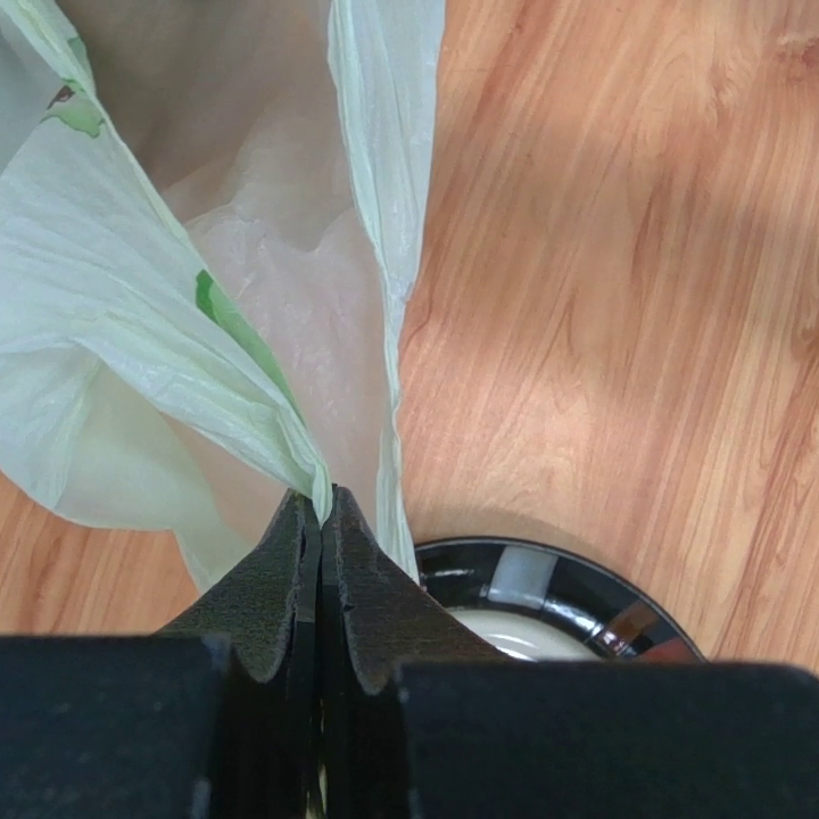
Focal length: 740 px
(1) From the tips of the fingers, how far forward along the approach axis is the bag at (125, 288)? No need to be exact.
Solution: 3 cm
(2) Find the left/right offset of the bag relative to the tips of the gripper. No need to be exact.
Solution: 4 cm left
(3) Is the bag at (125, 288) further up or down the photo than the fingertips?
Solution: up
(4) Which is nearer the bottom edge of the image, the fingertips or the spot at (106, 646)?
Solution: the spot at (106, 646)
